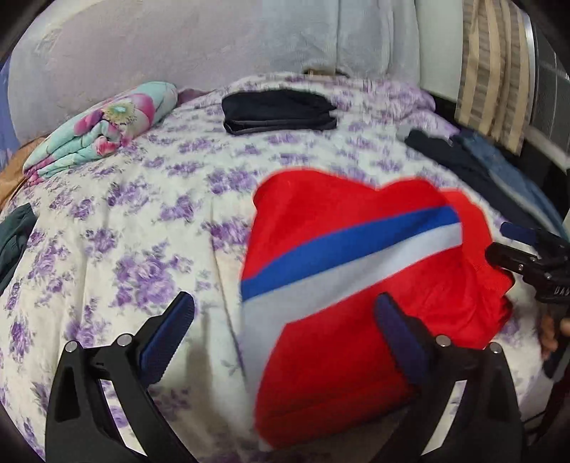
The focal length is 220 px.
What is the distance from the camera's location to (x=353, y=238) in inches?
4.71

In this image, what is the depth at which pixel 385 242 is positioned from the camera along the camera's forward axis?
0.390ft

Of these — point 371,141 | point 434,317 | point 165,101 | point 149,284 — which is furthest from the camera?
point 165,101

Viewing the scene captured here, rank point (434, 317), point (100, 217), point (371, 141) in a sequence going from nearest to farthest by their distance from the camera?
1. point (434, 317)
2. point (100, 217)
3. point (371, 141)

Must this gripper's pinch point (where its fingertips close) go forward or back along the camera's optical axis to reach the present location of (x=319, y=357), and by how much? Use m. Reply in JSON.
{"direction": "back", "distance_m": 0.041}

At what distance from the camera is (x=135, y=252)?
0.543 feet

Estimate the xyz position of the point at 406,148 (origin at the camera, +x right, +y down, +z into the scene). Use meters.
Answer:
(0.268, -0.186, 0.393)

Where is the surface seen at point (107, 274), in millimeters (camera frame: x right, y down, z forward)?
(-150, 35, 141)

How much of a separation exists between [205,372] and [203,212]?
151 mm

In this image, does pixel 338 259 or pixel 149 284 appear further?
pixel 149 284

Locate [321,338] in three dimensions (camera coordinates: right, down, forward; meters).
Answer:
(0.018, 0.050, 0.095)

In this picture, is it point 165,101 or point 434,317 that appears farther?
point 165,101

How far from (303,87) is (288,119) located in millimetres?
283

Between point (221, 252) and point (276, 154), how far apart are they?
20.0 centimetres

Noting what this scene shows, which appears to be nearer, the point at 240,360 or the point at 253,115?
the point at 240,360

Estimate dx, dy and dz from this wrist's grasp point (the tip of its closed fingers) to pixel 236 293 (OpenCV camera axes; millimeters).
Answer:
(-31, 5, 9)

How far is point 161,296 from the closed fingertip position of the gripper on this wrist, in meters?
0.090

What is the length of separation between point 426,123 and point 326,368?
83.5 cm

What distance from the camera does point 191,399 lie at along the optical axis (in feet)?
0.277

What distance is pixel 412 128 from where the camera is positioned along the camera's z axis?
15.73 inches

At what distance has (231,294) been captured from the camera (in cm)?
13.9

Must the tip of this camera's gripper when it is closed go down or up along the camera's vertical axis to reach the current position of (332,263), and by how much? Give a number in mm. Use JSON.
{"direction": "up", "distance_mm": 19}

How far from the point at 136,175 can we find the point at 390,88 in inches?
34.79

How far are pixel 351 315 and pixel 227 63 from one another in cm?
83.3

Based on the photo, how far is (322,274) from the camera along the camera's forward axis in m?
0.112

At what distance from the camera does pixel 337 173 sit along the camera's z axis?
26.7 cm

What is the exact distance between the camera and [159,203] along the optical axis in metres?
0.222
